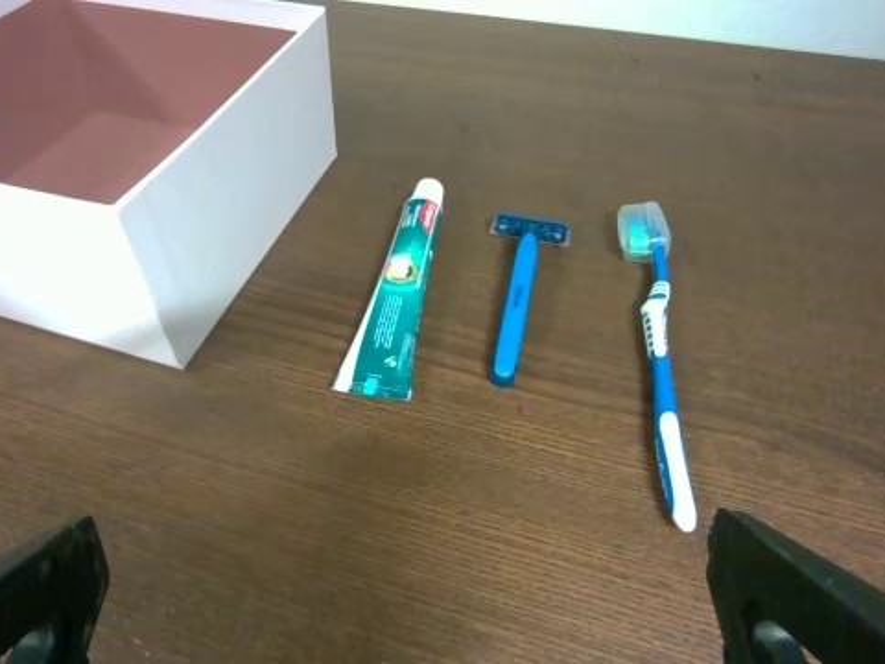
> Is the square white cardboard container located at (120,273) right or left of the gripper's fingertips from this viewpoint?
Left.
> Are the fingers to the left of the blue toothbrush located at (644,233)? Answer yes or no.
Yes.
